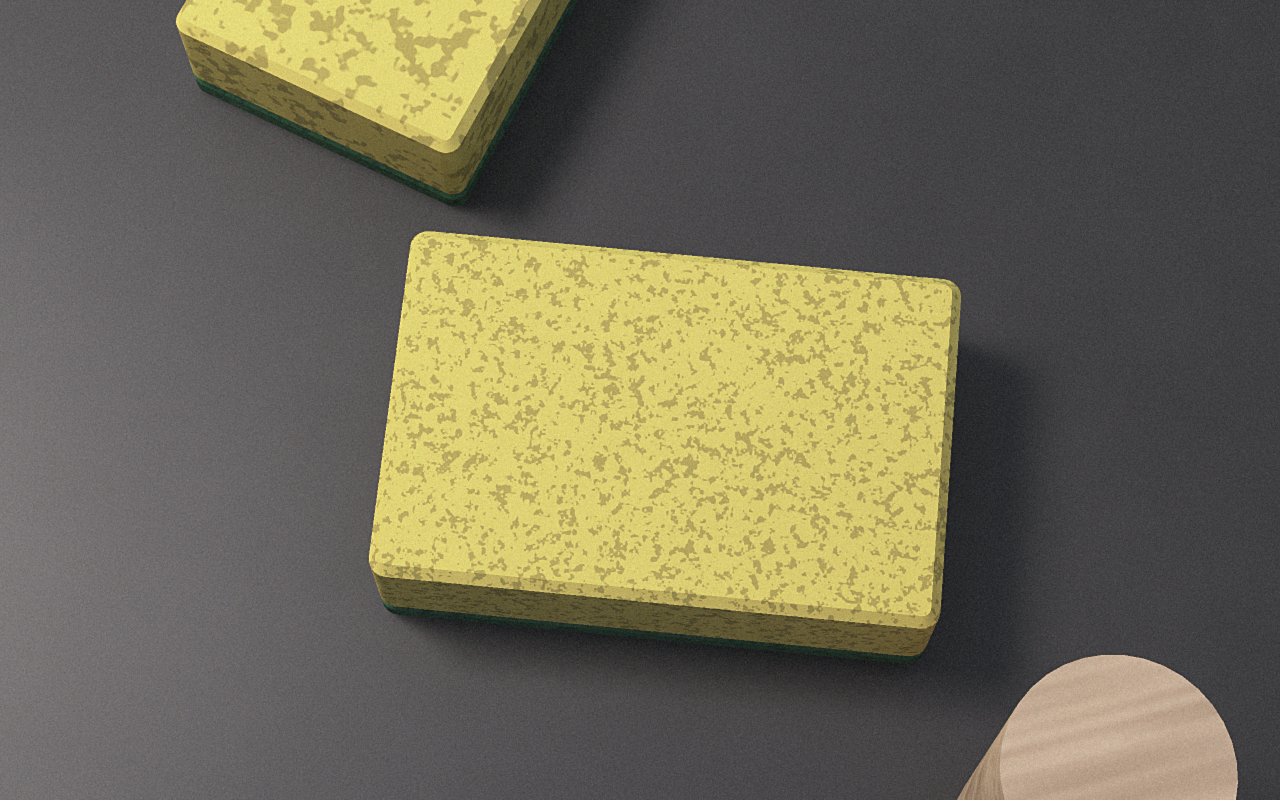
Q: Give the depth of the sponge at x=668, y=447 relative to the camera.
a) 80.7 centimeters b) 54.1 centimeters
A: b
Q: the depth at the spot at x=513, y=53?
a) 37.9 centimeters b) 57.3 centimeters
A: b
Q: What's the range from the camera to the spot at x=135, y=406?
a) 98.0 centimeters b) 57.8 centimeters
A: b
Q: What depth does the camera see the spot at x=625, y=401 at?
a) 170.1 centimeters b) 96.2 centimeters c) 54.4 centimeters
A: c
Q: Distance of the spot at x=482, y=569 from the lens?
a) 34.0 centimeters b) 53.3 centimeters
A: b
Q: How far does the spot at x=366, y=665 lie from the point of view of this shot?
a) 213.1 centimeters b) 87.6 centimeters c) 56.1 centimeters d) 136.6 centimeters
A: c
